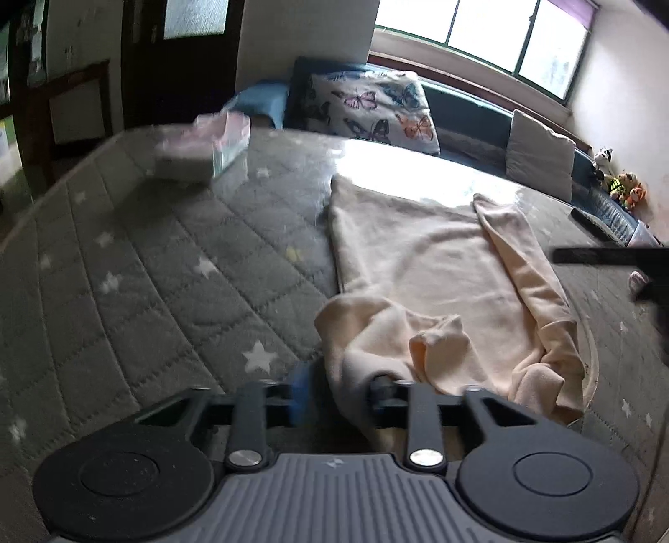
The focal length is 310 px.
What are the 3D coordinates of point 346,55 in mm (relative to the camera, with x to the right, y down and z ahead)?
(57, -1398, 1426)

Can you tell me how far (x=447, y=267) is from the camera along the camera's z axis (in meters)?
0.307

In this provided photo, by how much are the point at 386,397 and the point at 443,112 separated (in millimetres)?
1913

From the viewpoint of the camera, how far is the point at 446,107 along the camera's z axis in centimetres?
151.2

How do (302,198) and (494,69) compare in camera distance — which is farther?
(494,69)

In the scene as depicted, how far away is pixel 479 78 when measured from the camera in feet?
6.210

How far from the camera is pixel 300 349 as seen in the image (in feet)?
0.693

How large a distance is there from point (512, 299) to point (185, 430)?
1.057ft

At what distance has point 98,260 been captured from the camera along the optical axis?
0.225 m

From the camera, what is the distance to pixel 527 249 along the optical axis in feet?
1.133

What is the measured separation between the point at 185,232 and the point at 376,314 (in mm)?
198

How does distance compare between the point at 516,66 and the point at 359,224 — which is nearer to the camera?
the point at 359,224

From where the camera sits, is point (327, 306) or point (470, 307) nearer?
point (327, 306)

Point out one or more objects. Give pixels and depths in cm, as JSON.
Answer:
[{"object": "grey star-quilted table cover", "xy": [167, 259], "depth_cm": 24.4}, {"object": "cream garment", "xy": [422, 267], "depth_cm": 29.8}, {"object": "grey cushion", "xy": [540, 155], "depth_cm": 155.7}]

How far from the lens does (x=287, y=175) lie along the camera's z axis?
37.8cm

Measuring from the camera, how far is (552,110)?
200.0 cm

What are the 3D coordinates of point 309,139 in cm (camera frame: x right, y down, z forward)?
(-4.6, -26.1, 48.0)

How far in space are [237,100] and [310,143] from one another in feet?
2.798
